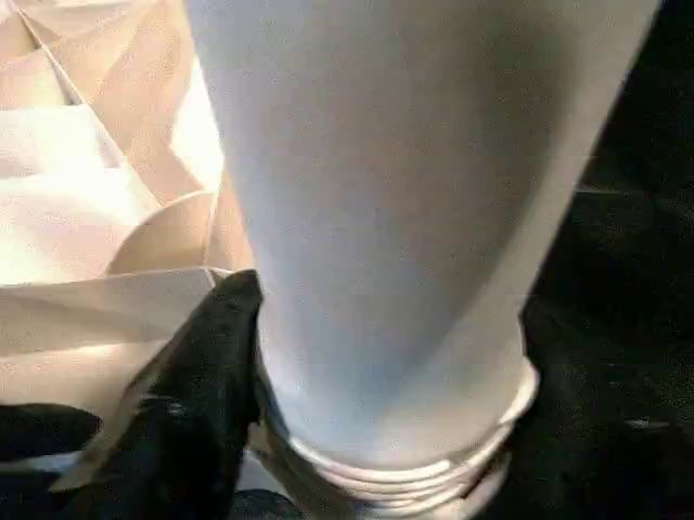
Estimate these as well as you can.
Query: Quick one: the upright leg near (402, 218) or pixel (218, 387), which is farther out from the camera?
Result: pixel (218, 387)
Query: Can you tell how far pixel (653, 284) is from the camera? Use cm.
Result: about 18.0 centimeters
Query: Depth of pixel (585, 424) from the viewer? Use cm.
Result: about 6.2 centimeters
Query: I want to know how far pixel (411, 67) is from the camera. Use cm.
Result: about 3.6 centimeters
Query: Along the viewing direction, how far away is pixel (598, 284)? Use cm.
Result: about 18.2 centimeters
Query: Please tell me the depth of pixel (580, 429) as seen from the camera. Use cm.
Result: about 6.2 centimeters
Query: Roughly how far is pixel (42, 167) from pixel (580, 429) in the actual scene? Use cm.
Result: about 29.0 centimeters
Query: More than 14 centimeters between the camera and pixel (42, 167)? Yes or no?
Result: yes
